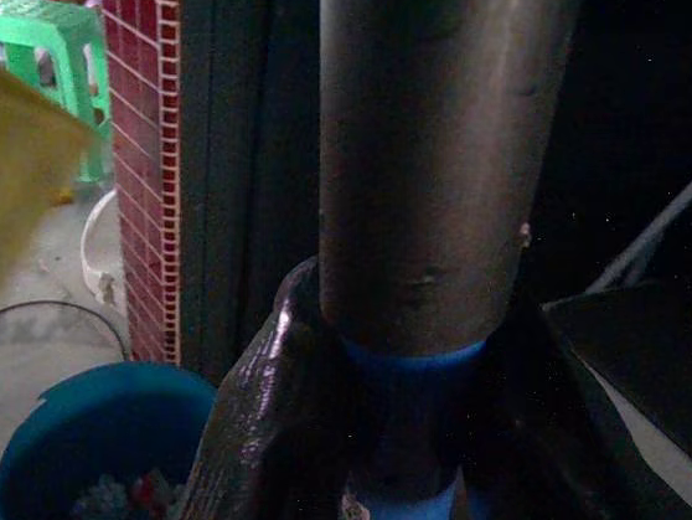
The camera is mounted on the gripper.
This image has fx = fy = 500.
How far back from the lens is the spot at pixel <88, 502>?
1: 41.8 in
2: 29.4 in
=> 2
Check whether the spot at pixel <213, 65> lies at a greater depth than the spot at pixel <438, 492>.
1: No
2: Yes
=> 2
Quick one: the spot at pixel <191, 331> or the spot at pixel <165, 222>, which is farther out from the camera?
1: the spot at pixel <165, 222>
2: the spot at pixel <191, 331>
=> 2
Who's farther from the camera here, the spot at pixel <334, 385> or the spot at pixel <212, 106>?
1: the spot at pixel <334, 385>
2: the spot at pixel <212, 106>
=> 2
